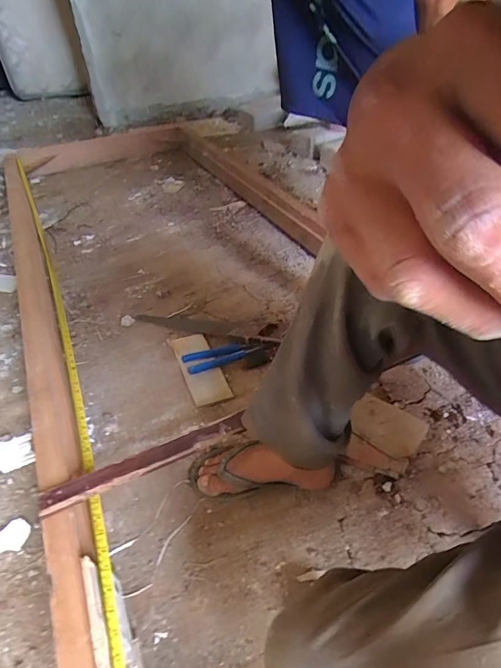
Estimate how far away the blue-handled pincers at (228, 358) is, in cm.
94.4
